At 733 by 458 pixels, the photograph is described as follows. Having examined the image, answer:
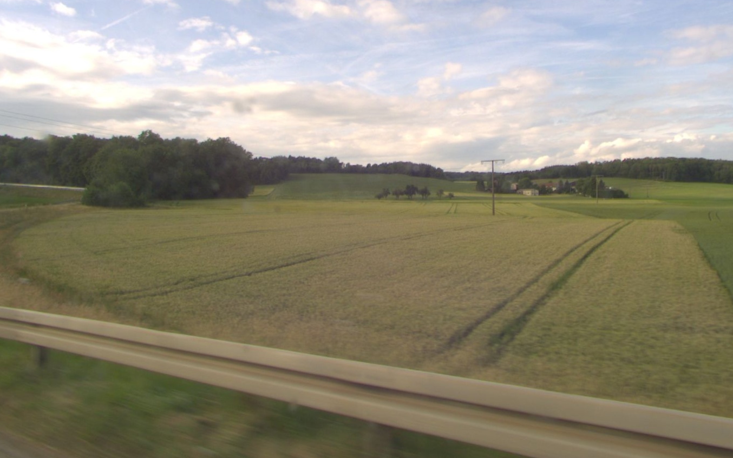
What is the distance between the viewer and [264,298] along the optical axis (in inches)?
1220

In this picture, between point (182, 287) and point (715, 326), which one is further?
point (182, 287)

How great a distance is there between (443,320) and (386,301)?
5446mm

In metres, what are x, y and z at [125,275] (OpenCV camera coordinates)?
(-17.28, 3.21, 38.36)

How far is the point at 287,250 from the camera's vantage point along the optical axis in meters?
50.1

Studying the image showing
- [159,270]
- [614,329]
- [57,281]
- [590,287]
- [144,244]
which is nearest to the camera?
[614,329]

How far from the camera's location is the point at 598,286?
34155mm

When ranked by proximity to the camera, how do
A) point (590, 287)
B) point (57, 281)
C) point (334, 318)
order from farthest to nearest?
1. point (57, 281)
2. point (590, 287)
3. point (334, 318)

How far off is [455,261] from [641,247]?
20991 mm

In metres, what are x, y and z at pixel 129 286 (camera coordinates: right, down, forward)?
(-15.19, 3.53, 34.31)

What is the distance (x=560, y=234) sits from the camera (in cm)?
7160

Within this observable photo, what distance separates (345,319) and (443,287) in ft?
33.4

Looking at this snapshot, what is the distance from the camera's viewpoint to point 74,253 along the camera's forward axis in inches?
1999

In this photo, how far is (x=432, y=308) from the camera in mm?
28560

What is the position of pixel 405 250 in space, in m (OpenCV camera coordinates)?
(3.81, 1.99, 51.30)

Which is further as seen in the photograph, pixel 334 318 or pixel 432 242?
pixel 432 242

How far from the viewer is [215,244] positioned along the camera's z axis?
181 ft

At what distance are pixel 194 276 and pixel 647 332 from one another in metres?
28.3

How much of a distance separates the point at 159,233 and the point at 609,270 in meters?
52.5

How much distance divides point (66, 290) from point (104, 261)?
1128 centimetres

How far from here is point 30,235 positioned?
65.8 metres

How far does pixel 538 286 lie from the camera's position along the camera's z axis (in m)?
34.5
